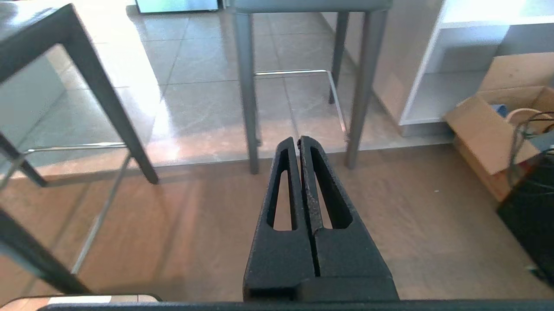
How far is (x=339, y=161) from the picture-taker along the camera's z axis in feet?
3.520

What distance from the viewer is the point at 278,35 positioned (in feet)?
6.447

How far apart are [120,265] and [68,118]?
871mm

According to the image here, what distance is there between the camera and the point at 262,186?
993mm

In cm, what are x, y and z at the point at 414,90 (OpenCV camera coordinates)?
(45.7, -22.4, 95.8)

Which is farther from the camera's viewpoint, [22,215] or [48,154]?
[48,154]

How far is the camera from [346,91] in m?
1.437

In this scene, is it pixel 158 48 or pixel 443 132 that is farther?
pixel 158 48

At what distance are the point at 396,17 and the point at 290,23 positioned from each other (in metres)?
1.276

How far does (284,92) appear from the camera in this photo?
142.8 cm

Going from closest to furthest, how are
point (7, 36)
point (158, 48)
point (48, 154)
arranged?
point (7, 36) < point (48, 154) < point (158, 48)

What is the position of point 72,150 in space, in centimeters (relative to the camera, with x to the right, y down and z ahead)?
(-84.4, -2.1, 111.2)

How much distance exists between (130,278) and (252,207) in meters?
0.397

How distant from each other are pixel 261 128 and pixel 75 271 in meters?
0.805

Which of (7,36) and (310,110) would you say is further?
(310,110)

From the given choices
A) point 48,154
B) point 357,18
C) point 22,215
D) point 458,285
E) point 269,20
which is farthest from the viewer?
point 269,20

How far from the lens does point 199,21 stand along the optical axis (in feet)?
7.143

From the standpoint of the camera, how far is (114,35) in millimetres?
1982

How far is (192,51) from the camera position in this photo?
5.834ft

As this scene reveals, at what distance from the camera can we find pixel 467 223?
87.4 cm

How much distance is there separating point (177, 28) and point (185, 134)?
129.4 cm

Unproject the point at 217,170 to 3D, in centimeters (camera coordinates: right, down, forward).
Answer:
(-23.7, 5.3, 103.7)

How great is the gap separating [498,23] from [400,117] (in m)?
0.386
